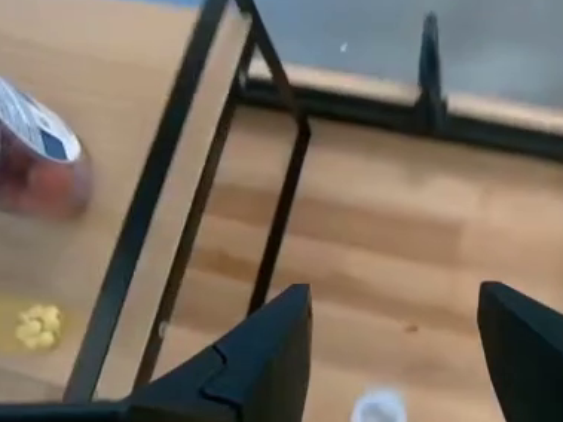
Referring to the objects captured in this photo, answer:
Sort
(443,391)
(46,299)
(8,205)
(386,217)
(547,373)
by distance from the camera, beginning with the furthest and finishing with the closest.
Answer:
(386,217)
(443,391)
(46,299)
(8,205)
(547,373)

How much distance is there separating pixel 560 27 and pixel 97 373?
4.759 ft

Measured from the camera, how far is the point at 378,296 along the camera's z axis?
35.2 centimetres

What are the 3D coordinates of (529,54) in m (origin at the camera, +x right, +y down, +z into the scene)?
(0.676, -0.429, 1.226)

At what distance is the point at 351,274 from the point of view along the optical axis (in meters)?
0.362

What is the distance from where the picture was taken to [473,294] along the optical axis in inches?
13.20

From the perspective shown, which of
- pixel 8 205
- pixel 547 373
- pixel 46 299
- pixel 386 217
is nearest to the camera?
pixel 547 373

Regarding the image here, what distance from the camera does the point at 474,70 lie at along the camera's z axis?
49.13 inches

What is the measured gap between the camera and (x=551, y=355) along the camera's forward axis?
0.068m

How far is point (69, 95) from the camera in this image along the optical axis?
0.275 meters

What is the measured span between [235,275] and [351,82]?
18.0 cm

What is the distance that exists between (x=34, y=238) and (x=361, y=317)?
8.39 inches

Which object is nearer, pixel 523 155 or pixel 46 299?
pixel 46 299

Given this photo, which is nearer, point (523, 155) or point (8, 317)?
point (8, 317)

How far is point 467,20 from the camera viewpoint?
1296 millimetres

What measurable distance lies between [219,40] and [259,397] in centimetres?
22.7

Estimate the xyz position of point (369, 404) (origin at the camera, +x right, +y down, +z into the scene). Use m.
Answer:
(0.052, 0.115, 0.278)

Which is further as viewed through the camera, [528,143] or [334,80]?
[334,80]

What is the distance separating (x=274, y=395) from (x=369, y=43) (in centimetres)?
138.7

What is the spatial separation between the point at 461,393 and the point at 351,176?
0.597ft

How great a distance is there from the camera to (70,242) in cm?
24.8

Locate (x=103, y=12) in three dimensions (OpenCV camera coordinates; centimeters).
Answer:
(-9.7, -11.0, 28.6)

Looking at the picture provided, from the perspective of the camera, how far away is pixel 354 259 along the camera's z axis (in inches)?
14.32
